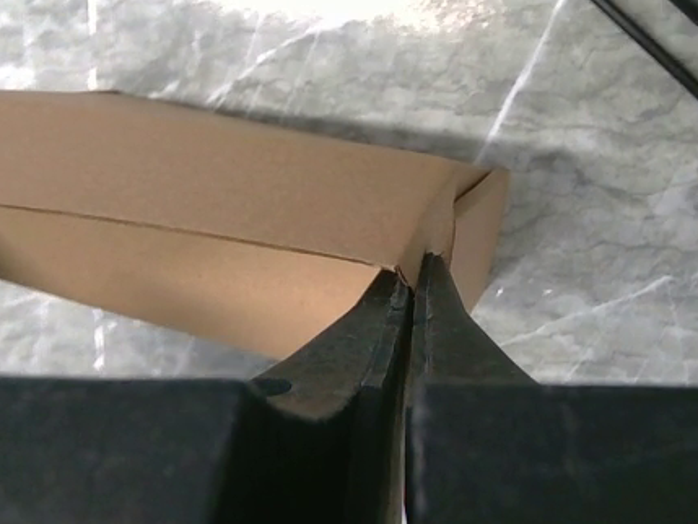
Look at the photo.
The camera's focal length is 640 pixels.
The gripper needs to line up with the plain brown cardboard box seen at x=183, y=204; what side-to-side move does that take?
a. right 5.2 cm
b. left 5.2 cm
b
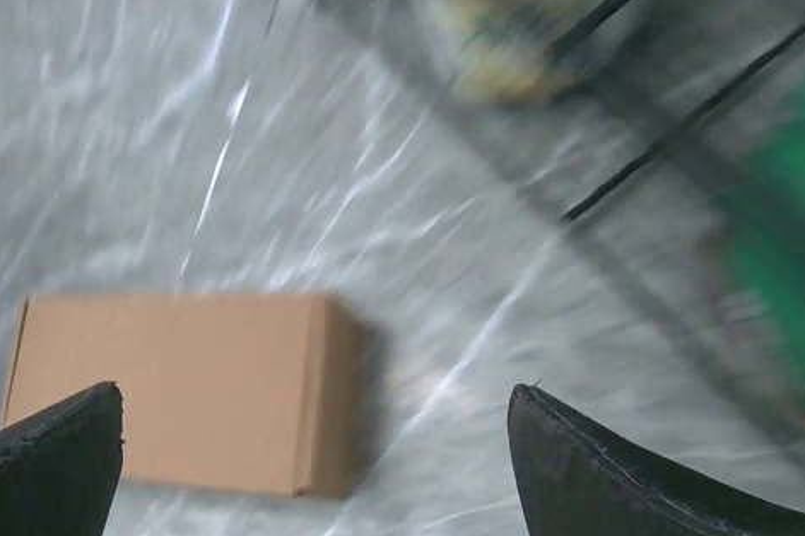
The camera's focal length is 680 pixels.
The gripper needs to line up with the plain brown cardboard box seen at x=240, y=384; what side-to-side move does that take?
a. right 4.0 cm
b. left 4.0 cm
b
